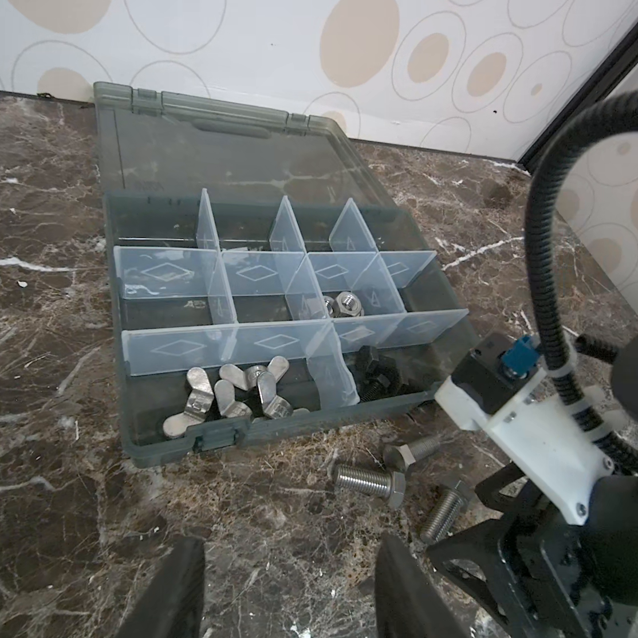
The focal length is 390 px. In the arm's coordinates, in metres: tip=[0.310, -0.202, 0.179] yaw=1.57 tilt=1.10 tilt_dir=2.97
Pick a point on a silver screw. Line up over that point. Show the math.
Silver screw: at (386, 486)
Where the gripper would land: (197, 597)
Error right in the picture: about 0.125 m
Error up in the picture: about 0.065 m
Picture right, in the arm's axes = (cos(yaw), sin(yaw)) = (cos(1.57), sin(1.57)) = (0.001, 1.000)
Picture up, in the arm's axes = (-sin(yaw), cos(yaw)) = (-1.000, 0.001)
Move = error right * picture right + error up * picture up = 0.125 * (0.001, 1.000) + 0.065 * (-1.000, 0.001) = (-0.065, 0.125) m
Target = tip + move = (0.310, -0.202) + (-0.065, 0.125) = (0.245, -0.077) m
Length of the move = sqrt((-0.065)^2 + 0.125^2) = 0.141 m
Lined up before moving (within 0.02 m)? 0.141 >= 0.02, so no
